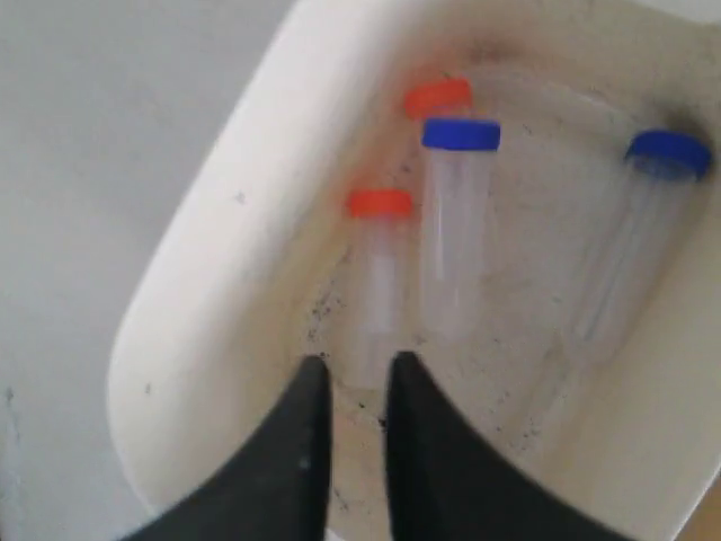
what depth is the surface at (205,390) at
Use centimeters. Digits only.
24.9
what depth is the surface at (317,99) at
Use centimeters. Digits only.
23.9
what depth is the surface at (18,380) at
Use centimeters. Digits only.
38.9
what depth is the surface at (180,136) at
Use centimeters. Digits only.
37.3
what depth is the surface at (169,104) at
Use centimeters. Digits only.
37.9
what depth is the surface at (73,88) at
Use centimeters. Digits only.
40.7
